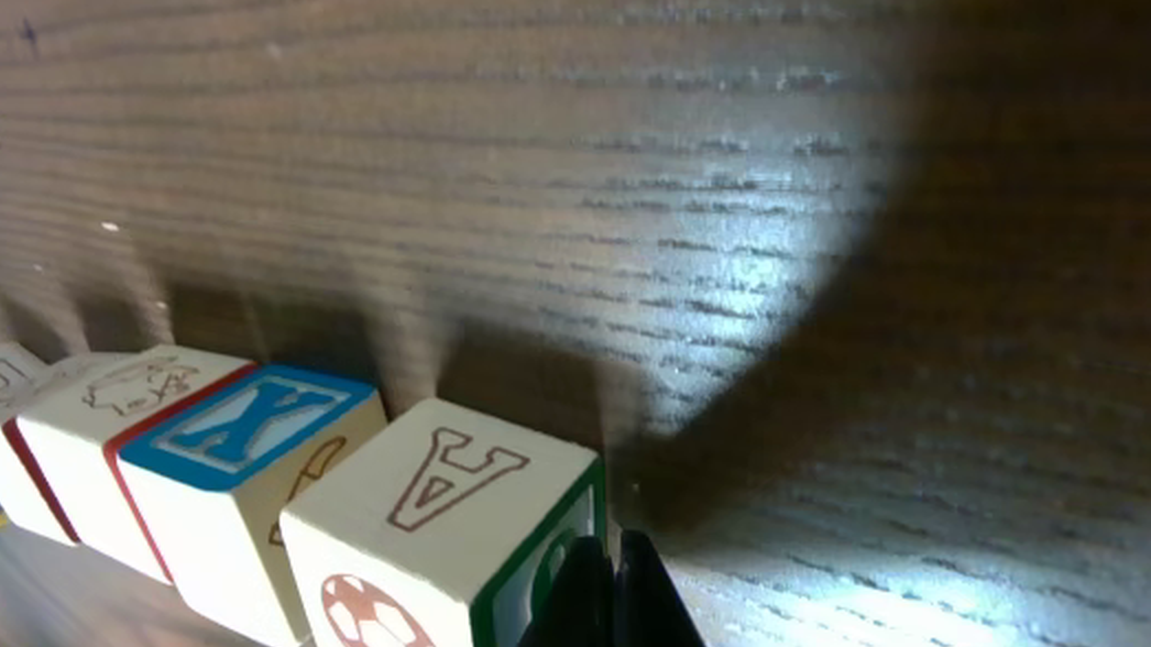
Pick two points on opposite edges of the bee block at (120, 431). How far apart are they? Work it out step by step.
Actual span ≈ 3.6 cm
Edge pixels: (79, 537), (153, 348)
Span in the image = sqrt((153 - 79)^2 + (537 - 348)^2) = 203 px
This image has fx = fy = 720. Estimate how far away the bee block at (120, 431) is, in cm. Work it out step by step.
Depth = focal length * actual span / span in the image = 720 * 3.6 / 203 = 12.8 cm
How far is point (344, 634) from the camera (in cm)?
9.3
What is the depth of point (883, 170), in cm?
6.4
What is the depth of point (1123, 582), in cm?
6.9
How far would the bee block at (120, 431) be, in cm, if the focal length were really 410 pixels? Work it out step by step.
Depth = focal length * actual span / span in the image = 410 * 3.6 / 203 = 7.3 cm
